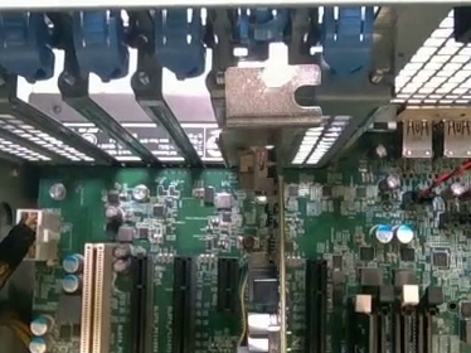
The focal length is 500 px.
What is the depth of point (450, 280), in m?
0.23
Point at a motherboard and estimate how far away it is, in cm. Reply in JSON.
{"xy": [446, 250], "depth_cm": 22.9}
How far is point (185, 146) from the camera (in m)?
0.20
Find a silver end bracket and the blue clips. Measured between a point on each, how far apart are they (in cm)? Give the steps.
Silver end bracket: at (261, 105), depth ≈ 13.1 cm
Blue clips: at (181, 40), depth ≈ 12.0 cm
Gap across the image ≈ 2.4 cm
Depth gap = 13.1 - 12.0 = 1.1 cm
Straight-line distance = √(gap across the image² + depth gap²) = √(2.4² + 1.1²) = 2.6 cm
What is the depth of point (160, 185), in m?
0.24
